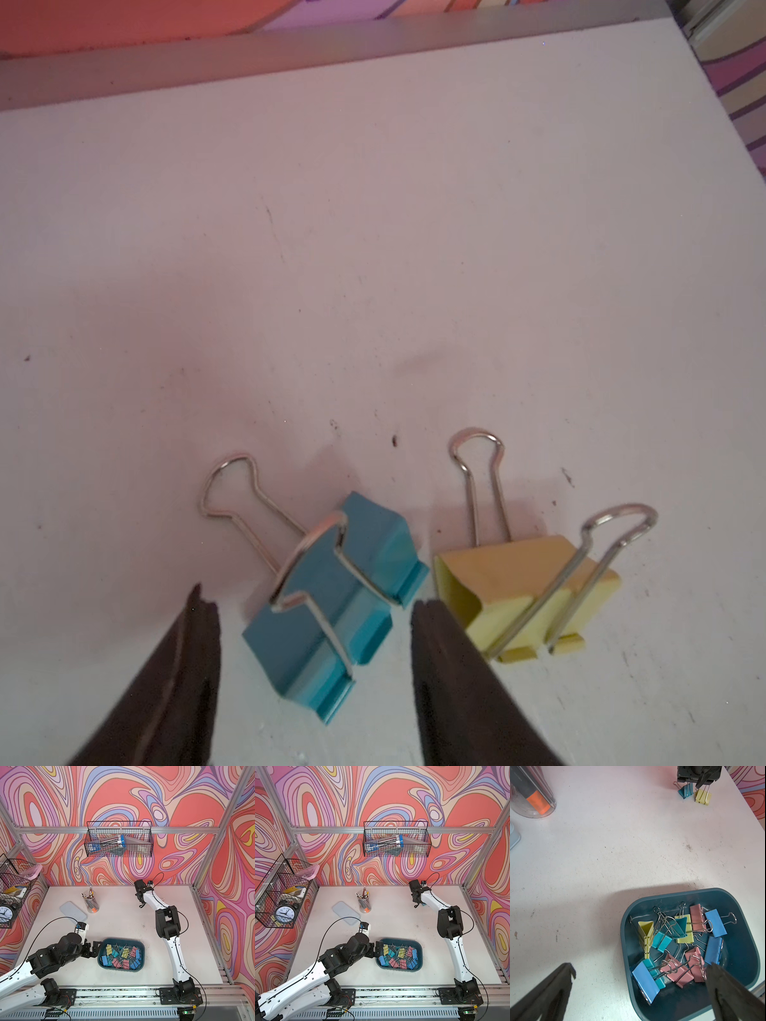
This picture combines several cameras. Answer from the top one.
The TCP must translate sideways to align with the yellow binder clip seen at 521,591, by 5.5 centimeters to the right.
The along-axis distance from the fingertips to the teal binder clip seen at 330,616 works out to 1.2 centimeters.
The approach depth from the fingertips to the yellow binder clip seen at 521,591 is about 2.2 centimeters.
